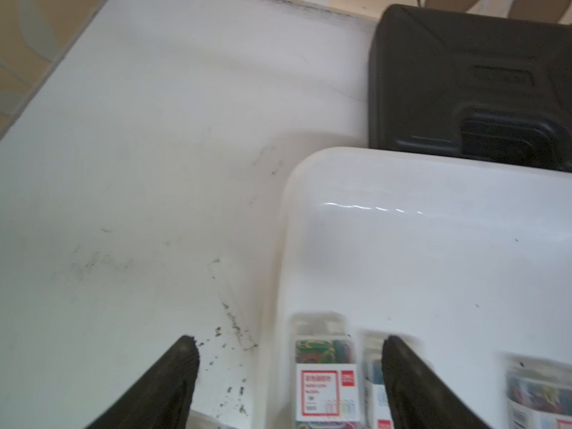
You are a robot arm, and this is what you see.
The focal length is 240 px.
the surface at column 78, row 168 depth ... 0.27 meters
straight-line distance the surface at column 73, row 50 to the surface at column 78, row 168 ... 0.18 meters
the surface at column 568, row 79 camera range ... 0.23 meters
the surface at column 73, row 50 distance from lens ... 0.33 meters
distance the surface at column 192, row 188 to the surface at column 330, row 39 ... 0.28 meters
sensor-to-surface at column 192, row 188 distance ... 0.27 meters
